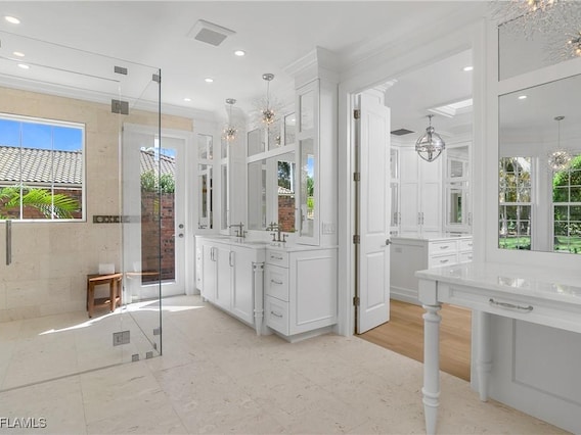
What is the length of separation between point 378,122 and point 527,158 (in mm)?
1756

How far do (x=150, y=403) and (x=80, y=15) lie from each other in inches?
112

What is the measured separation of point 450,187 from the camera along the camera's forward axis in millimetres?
5674

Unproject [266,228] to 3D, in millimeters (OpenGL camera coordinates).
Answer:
(-303, -137, -4311)

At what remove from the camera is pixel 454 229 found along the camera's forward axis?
557 cm

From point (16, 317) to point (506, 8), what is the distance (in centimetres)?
468

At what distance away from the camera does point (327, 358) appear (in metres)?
2.77

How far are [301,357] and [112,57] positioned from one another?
3262 mm

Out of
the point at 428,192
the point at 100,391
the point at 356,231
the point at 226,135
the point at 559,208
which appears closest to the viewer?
the point at 559,208

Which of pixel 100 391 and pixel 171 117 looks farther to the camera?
pixel 171 117

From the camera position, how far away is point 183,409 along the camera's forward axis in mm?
2071

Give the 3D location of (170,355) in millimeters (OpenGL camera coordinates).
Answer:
(-1013, -1172, -2880)

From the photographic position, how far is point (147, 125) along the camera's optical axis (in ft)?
10.9

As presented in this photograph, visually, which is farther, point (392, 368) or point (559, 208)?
point (392, 368)

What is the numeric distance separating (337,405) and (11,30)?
151 inches

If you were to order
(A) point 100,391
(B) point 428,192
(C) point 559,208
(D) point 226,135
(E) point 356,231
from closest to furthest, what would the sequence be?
1. (C) point 559,208
2. (A) point 100,391
3. (E) point 356,231
4. (D) point 226,135
5. (B) point 428,192

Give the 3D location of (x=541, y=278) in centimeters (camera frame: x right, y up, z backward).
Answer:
(125, -30, -162)

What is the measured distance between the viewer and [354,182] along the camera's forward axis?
131 inches

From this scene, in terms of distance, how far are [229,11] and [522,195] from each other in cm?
240

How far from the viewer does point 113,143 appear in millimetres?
4038

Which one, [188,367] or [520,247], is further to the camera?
[188,367]

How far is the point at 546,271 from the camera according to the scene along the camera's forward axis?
6.00ft

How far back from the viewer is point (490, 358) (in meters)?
2.10
